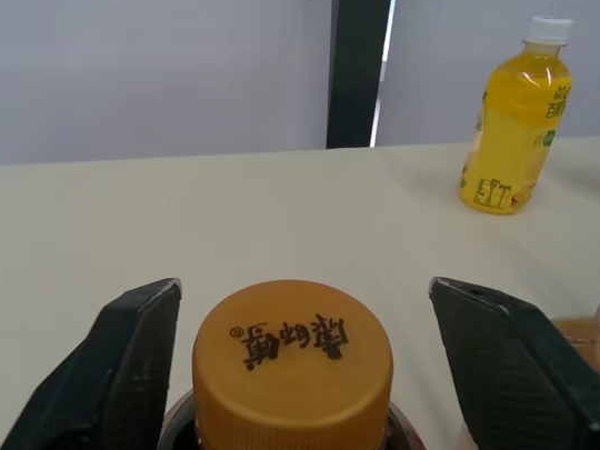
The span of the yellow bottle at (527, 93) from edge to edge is 6 centimeters.
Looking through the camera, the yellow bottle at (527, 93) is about 34 centimeters away.
